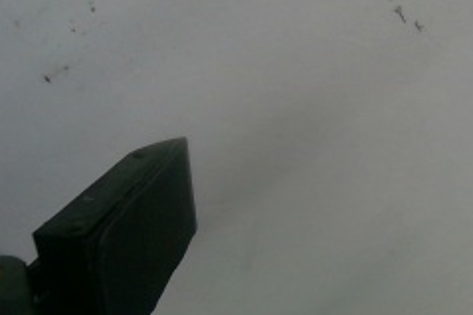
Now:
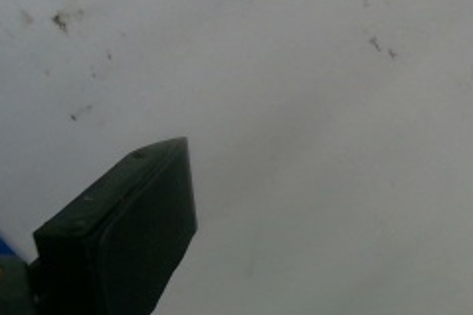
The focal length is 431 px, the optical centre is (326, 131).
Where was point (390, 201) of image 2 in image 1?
[407, 192]
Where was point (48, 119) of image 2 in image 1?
[16, 80]
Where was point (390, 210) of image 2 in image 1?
[407, 203]
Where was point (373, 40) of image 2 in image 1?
[397, 9]
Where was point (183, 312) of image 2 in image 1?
[168, 309]
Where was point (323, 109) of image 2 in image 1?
[338, 85]
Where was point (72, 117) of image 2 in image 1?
[45, 79]
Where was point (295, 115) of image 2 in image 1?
[306, 90]
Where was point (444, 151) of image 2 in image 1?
[469, 139]
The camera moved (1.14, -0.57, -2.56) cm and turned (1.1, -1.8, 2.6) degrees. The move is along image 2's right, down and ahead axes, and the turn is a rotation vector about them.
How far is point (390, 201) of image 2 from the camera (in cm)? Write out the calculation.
Same point in image 1: (407, 192)
Lens distortion: small
With the camera's turn undone = (407, 192) rotated by (-1.1, 1.8, -2.6) degrees = (424, 197)
Shift in x = 424 - 390 = 34 px
Pixels from centre = 424 - 326 = 98 px
Depth = (focal length * move right - pixels from centre * move ahead) / shift = (431 * 1.14 - 98 * (-2.56)) / 34 = (491.34 - (-250.88)) / 34 = 742.22 / 34 = 21.8 cm
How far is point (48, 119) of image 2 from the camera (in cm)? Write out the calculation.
Same point in image 1: (16, 80)
Lens distortion: small
With the camera's turn undone = (16, 80) rotated by (-1.1, 1.8, -2.6) degrees = (35, 103)
Shift in y = 103 - 119 = -16 px
Pixels from centre = 103 - 131 = -28 px
Depth = (focal length * move down - pixels from centre * move ahead) / shift = (431 * (-0.57) - (-28) * (-2.56)) / (-16) = (-245.67 - 71.68) / (-16) = -317.35 / (-16) = 19.8 cm
